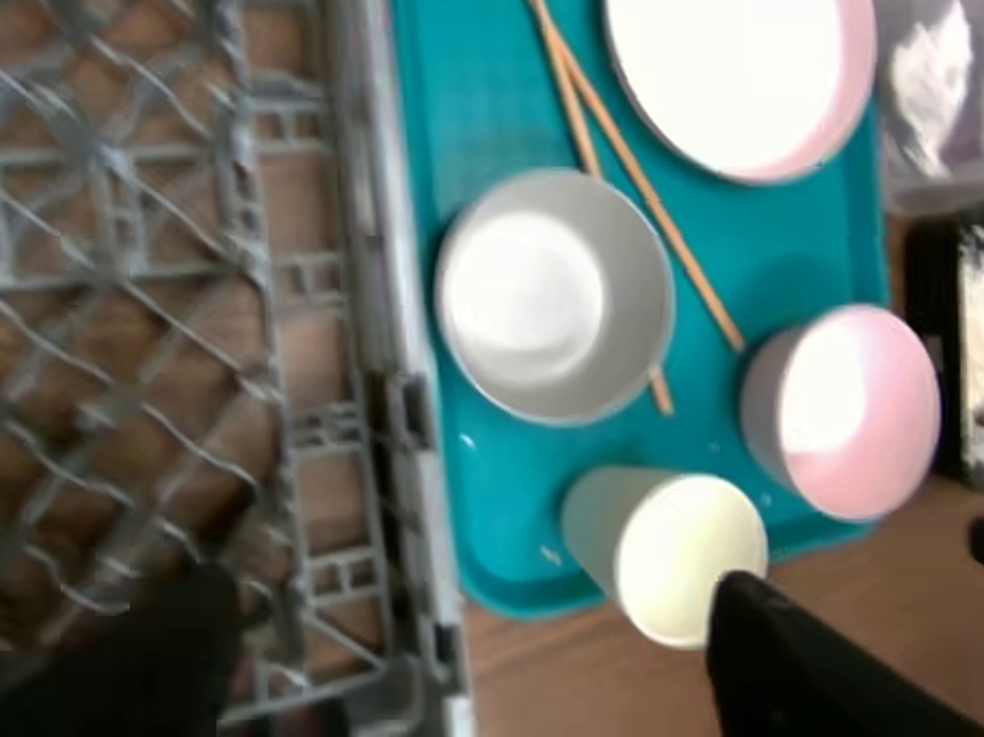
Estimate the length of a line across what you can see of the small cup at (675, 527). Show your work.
Actual size ≈ 7.3 cm
Opposite edges: (609, 594), (723, 480)
Size in the image = sqrt((723 - 609)^2 + (594 - 480)^2) = 161 px
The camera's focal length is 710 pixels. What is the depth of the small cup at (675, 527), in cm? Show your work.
Depth = focal length * actual size / size in the image = 710 * 7.3 / 161 = 32.2 cm
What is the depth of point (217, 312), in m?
0.32
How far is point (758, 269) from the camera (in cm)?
42.5
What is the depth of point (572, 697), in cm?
39.2
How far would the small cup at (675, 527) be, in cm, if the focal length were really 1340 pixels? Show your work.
Depth = focal length * actual size / size in the image = 1340 * 7.3 / 161 = 60.8 cm
